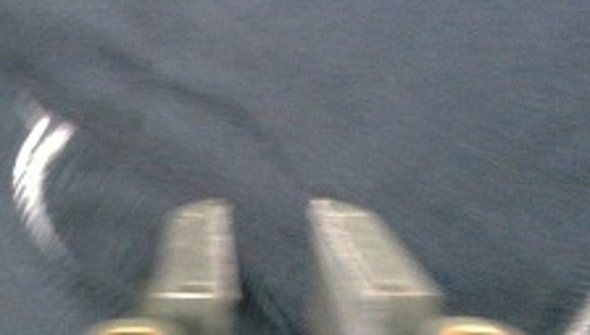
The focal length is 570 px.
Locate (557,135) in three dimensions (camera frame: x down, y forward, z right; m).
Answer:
(-0.009, 0.190, 0.080)

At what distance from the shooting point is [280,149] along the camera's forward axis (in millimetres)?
199

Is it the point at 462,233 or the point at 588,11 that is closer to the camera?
the point at 462,233

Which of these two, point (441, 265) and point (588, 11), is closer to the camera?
point (441, 265)

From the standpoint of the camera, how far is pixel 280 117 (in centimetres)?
20.6

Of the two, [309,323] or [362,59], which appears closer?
[309,323]

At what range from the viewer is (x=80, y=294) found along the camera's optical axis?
172mm

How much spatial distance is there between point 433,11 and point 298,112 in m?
0.064

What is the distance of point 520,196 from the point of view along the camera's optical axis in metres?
0.181

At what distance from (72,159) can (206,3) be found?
0.089m

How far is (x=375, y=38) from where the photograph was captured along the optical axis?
0.222 meters

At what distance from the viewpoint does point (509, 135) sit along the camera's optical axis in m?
0.192

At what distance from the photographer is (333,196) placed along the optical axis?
187 millimetres

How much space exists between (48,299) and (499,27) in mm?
181

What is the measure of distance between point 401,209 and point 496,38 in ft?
0.246

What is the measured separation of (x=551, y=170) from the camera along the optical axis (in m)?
0.185

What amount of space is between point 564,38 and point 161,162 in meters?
0.143

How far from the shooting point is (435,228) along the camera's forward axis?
178 mm

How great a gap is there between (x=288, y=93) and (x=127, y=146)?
0.201 feet

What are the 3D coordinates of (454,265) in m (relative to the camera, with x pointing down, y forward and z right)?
(0.028, 0.172, 0.045)

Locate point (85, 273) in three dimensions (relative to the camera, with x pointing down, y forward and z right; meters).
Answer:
(0.034, 0.176, -0.067)
